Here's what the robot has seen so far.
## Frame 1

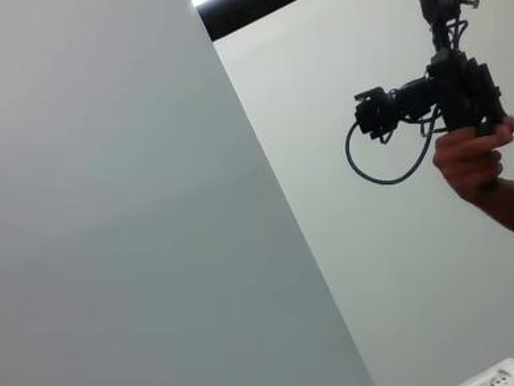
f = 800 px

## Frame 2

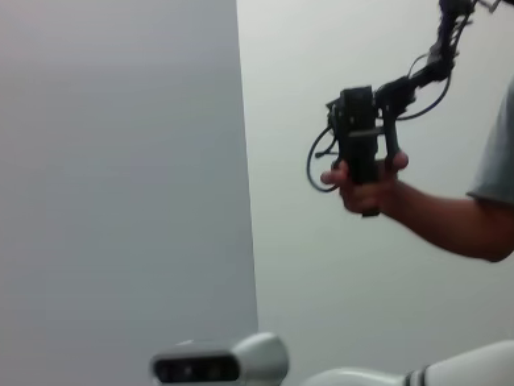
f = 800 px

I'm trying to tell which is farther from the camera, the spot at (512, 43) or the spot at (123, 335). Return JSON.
{"estimate": "spot at (512, 43)"}

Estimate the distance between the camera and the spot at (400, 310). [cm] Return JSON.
{"estimate_cm": 263.1}

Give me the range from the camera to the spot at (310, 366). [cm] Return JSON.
{"estimate_cm": 259.7}

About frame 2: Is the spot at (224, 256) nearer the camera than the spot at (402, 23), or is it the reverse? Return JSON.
{"estimate": "spot at (224, 256)"}

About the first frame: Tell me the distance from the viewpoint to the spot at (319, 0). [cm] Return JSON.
{"estimate_cm": 311.0}

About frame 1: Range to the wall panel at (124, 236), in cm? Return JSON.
{"estimate_cm": 92.7}

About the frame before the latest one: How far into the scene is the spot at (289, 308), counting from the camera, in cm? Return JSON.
{"estimate_cm": 88.0}

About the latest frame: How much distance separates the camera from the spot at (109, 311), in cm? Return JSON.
{"estimate_cm": 88.6}

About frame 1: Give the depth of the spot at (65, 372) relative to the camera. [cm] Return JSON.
{"estimate_cm": 90.0}

